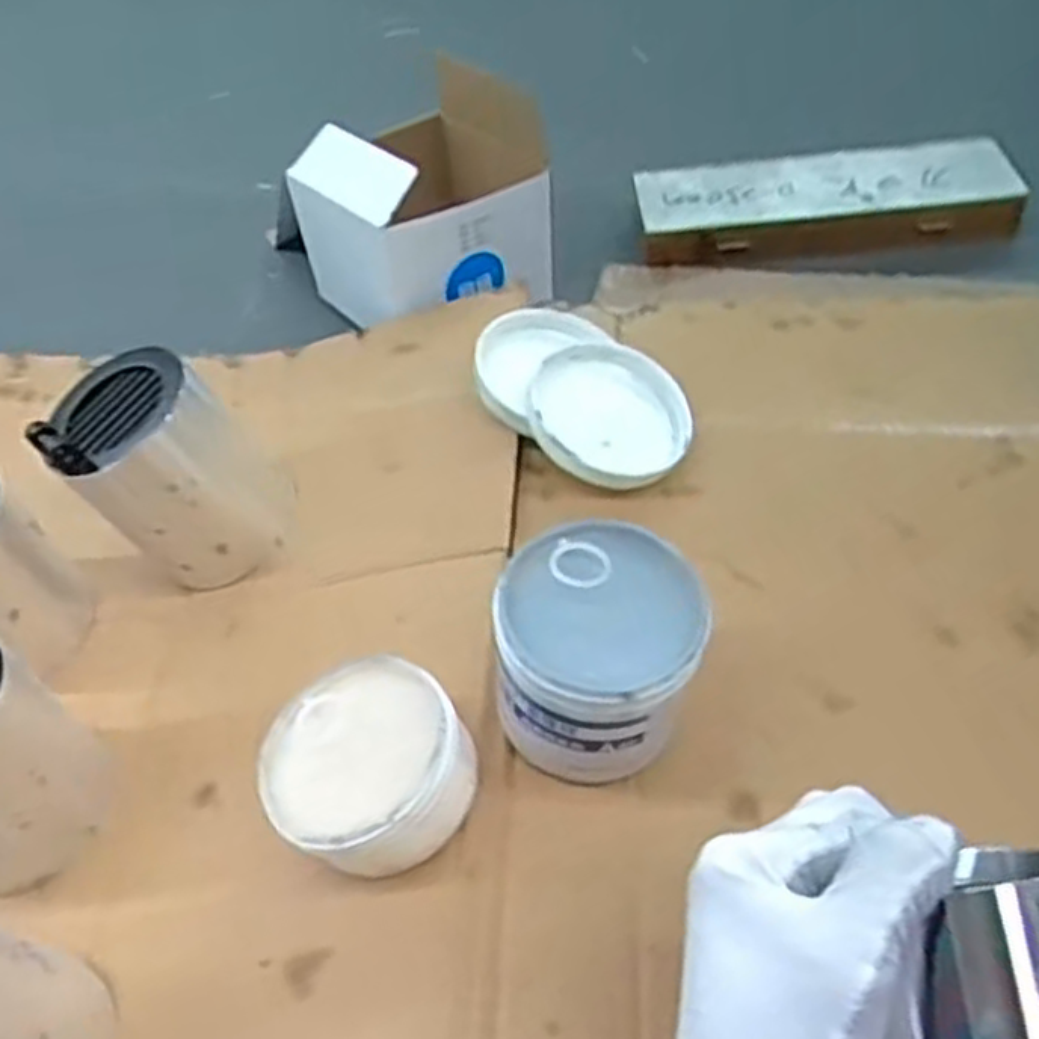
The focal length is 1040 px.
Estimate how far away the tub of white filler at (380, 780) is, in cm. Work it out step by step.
Endpoints: (368, 657), (368, 878)
Physical size ~ 9.3 cm
Apparent size = 878 - 657 = 221 px
Depth = focal length * physical size / apparent size = 1040 * 9.3 / 221 = 43.8 cm
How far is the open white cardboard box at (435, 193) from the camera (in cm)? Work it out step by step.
Endpoints: (443, 55), (442, 303)
Physical size ~ 17.6 cm
Apparent size = sqrt((443 - 442)**2 + (303 - 55)**2) = 248 px
Depth = focal length * physical size / apparent size = 1040 * 17.6 / 248 = 73.8 cm
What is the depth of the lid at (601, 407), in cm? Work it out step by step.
Endpoints: (528, 416), (692, 416)
Physical size ~ 9.0 cm
Apparent size = 692 - 528 = 164 px
Depth = focal length * physical size / apparent size = 1040 * 9.0 / 164 = 57.1 cm
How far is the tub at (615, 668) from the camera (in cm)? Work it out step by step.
Endpoints: (594, 519), (594, 785)
Physical size ~ 11.3 cm
Apparent size = 785 - 519 = 266 px
Depth = focal length * physical size / apparent size = 1040 * 11.3 / 266 = 44.2 cm
